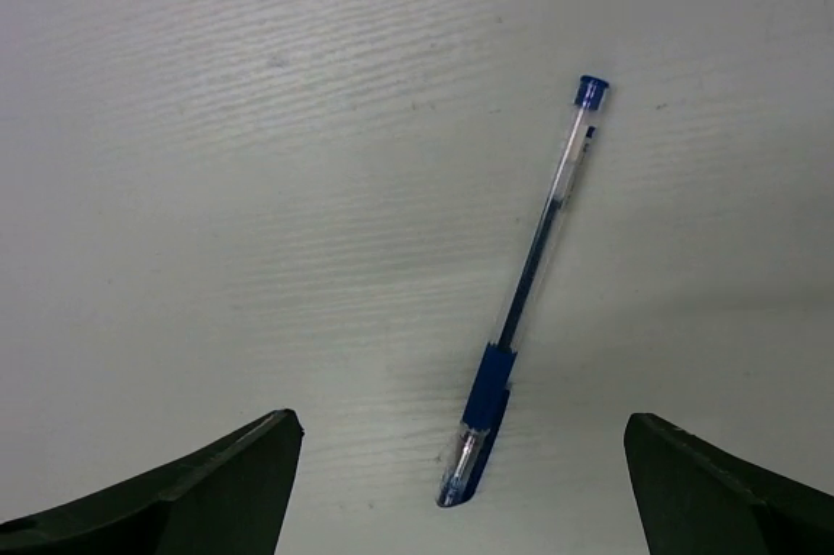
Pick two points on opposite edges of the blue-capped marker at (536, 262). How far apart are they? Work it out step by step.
True size ≈ 14.8 cm
Edges: (447, 506), (603, 80)
Size in the image = sqrt((603 - 447)^2 + (506 - 80)^2) = 454 px
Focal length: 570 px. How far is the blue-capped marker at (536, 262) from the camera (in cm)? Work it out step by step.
Depth = focal length * true size / size in the image = 570 * 14.8 / 454 = 18.6 cm
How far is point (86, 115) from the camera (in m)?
0.18
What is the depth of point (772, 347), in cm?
17.5
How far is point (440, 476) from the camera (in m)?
0.21
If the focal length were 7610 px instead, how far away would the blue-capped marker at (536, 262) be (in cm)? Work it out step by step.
Depth = focal length * true size / size in the image = 7610 * 14.8 / 454 = 248.1 cm
